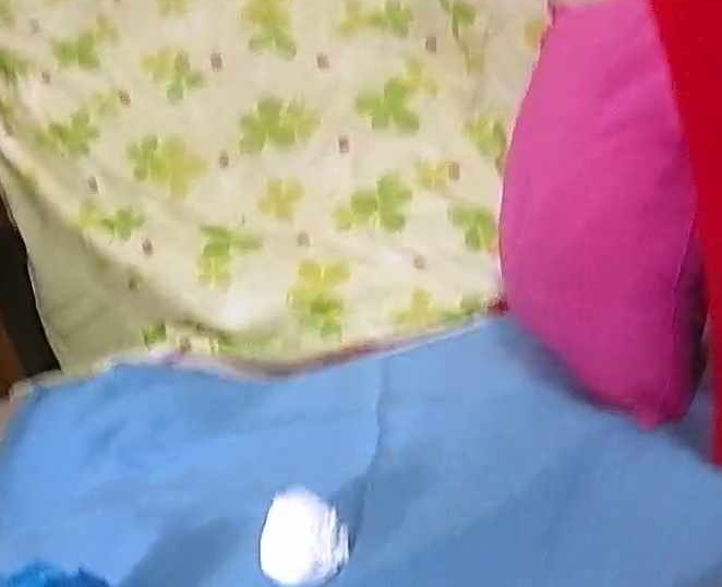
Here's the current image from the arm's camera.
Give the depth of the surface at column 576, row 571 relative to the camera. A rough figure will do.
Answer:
34 centimeters.
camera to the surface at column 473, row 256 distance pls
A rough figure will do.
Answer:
96 centimeters.
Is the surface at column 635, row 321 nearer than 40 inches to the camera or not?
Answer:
Yes.
